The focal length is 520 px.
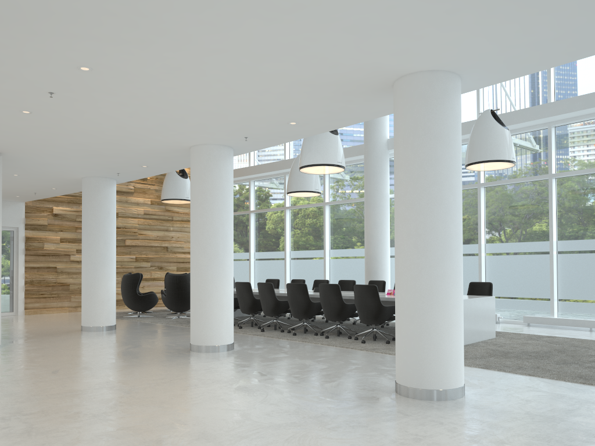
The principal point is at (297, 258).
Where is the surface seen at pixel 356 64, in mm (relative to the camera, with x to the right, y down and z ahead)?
(538, -1776, 4702)

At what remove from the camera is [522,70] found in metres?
4.87

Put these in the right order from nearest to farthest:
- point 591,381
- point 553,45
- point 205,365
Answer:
point 553,45, point 591,381, point 205,365

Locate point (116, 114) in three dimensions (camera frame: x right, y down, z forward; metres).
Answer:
(-2.18, -1.73, 6.20)

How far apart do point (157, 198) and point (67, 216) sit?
118 inches

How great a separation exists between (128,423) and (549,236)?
956cm

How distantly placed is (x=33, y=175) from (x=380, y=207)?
7.91 metres

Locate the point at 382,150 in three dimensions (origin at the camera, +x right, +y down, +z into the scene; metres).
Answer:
(2.16, -2.78, 13.19)

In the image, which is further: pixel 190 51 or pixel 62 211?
pixel 62 211

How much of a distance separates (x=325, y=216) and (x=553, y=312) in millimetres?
6785

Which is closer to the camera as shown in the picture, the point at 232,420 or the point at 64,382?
the point at 232,420

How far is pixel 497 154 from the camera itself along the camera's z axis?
8992 mm

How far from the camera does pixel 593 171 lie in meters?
10.2

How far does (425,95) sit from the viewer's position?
16.0 feet

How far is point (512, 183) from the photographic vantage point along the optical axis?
11480mm

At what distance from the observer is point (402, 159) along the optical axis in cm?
500

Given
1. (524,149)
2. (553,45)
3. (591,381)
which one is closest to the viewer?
(553,45)

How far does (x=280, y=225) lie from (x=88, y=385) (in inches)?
453

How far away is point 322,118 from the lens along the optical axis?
6408 mm

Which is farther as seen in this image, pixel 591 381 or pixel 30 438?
pixel 591 381

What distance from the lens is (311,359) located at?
7033 mm

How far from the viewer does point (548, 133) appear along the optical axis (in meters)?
10.8

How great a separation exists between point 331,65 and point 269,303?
19.5 ft
